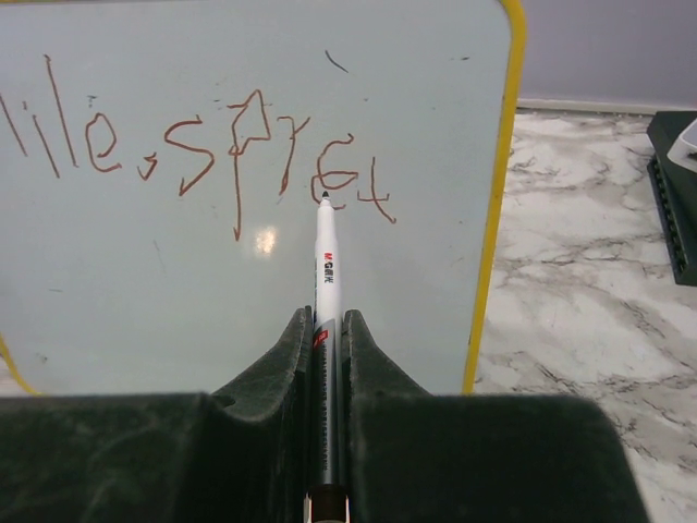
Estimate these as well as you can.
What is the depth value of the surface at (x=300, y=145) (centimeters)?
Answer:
The depth is 21.0cm.
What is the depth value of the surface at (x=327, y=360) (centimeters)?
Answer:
The depth is 11.8cm.
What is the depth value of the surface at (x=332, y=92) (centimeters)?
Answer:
The depth is 19.6cm.
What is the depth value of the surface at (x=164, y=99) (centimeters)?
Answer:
The depth is 21.1cm.
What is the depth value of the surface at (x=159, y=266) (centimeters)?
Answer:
The depth is 26.2cm.
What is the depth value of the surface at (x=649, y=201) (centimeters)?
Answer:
The depth is 44.1cm.
